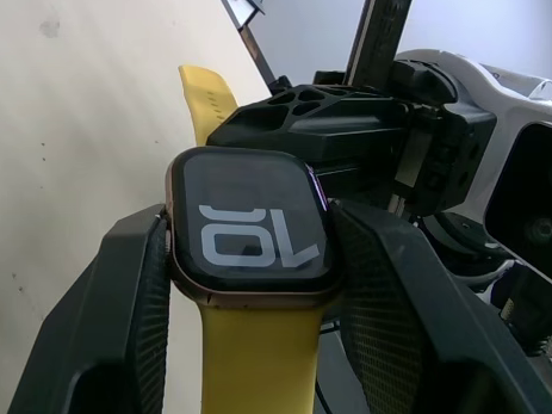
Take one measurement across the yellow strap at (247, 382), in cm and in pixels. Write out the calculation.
True size: about 2.2 cm
Opposite edges: (203, 382), (314, 383)
Size in the image = sqrt((314 - 203)^2 + (383 - 382)^2) = 111 px
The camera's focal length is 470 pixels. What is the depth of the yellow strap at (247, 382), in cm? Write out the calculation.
Distance = focal length * true size / size in the image = 470 * 2.2 / 111 = 9.3 cm
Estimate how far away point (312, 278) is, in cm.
8.5
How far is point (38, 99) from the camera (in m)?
0.207
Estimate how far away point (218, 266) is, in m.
0.085
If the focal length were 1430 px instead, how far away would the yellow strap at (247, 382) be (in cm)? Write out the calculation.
Distance = focal length * true size / size in the image = 1430 * 2.2 / 111 = 28.3 cm
